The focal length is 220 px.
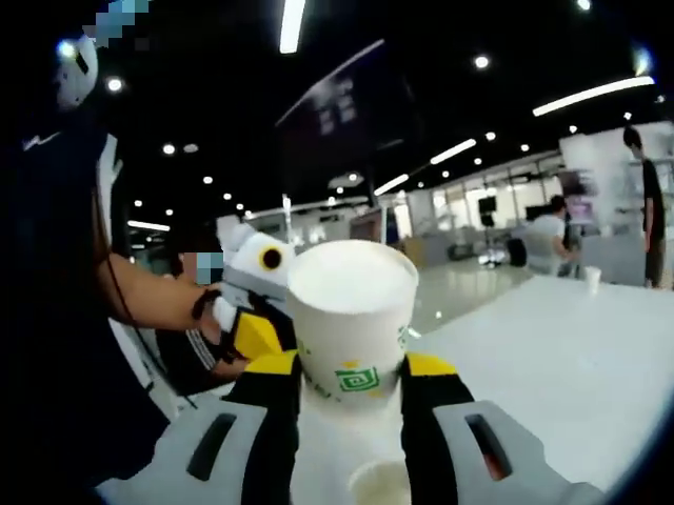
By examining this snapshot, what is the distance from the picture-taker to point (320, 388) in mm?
92

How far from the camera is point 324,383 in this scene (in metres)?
0.09

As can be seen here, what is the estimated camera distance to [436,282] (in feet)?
12.97

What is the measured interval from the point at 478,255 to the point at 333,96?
501.7cm

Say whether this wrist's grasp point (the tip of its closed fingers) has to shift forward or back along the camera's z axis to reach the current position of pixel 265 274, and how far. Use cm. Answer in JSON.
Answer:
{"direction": "forward", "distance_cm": 10.3}

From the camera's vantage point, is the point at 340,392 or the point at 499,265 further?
the point at 499,265

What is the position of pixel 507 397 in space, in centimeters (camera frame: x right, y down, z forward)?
(29.7, 26.5, 27.3)

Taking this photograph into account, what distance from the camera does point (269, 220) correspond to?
18.602 ft

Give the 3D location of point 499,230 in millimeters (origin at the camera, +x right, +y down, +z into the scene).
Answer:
(3392, -557, 4144)

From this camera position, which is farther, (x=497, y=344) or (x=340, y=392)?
(x=497, y=344)

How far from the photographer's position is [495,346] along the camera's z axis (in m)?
0.45

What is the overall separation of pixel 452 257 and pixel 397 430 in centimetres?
509.3

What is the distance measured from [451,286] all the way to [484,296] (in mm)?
797

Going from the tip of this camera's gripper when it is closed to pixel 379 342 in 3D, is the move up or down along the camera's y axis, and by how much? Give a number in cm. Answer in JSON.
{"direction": "up", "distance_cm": 2.3}

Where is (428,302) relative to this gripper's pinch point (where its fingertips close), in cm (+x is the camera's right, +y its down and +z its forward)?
(119.5, 64.9, 303.6)

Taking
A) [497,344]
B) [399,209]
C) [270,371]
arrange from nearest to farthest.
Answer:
[270,371]
[497,344]
[399,209]

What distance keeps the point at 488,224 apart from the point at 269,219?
5.32 m

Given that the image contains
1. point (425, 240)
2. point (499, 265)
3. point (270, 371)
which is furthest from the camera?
point (425, 240)

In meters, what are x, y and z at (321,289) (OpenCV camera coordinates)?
(-0.010, 0.013, 0.081)

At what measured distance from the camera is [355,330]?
0.248 feet

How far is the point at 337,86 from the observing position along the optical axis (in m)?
0.53

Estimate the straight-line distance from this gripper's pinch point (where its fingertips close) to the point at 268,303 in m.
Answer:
0.14

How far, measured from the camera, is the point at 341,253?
0.10m

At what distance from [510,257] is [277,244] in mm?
4646

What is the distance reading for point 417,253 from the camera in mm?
4968

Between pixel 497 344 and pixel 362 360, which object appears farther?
pixel 497 344

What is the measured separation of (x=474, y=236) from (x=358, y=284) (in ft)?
17.61
